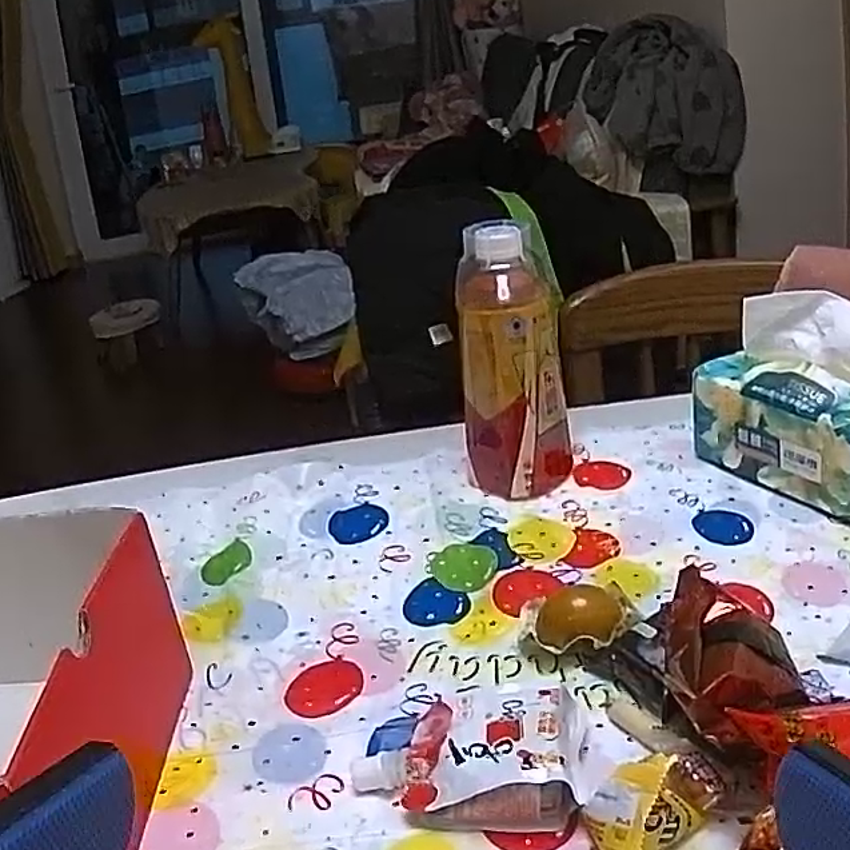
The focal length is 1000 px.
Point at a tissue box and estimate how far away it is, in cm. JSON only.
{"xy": [821, 423], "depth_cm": 58.7}
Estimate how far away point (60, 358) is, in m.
3.468
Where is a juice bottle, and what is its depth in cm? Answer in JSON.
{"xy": [513, 363], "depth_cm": 63.6}
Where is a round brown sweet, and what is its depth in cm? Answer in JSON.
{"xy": [581, 613], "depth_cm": 51.7}
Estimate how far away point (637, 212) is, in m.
2.007
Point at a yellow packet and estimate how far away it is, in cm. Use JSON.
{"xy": [647, 817], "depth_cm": 38.0}
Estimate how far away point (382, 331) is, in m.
2.058
